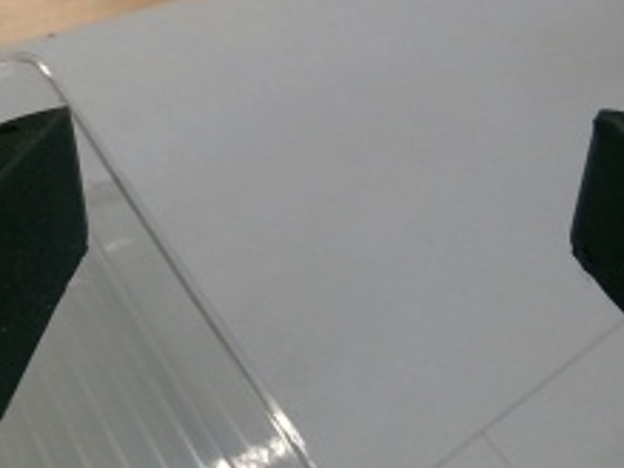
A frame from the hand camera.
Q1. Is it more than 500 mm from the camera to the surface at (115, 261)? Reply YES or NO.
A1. NO

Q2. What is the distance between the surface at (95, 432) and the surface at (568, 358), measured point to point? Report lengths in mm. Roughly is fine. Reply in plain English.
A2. Estimated: 182 mm.

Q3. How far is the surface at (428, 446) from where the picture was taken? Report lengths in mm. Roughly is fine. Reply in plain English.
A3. I'd estimate 222 mm.

